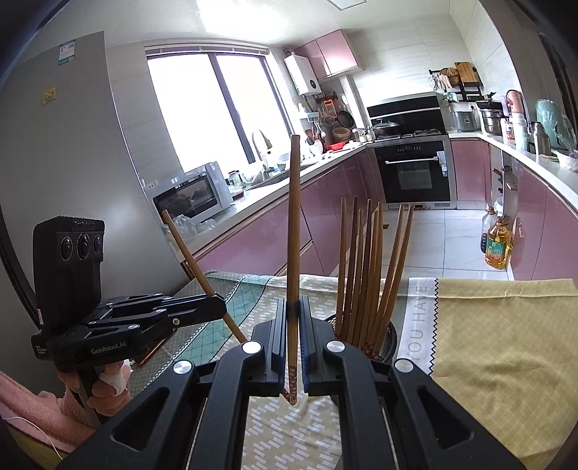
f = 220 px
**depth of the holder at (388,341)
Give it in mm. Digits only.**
183

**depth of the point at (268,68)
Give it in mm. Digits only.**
1869

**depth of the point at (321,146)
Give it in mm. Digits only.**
2217

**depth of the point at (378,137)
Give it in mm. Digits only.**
2076

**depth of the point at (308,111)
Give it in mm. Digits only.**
2137

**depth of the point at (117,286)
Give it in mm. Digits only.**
481

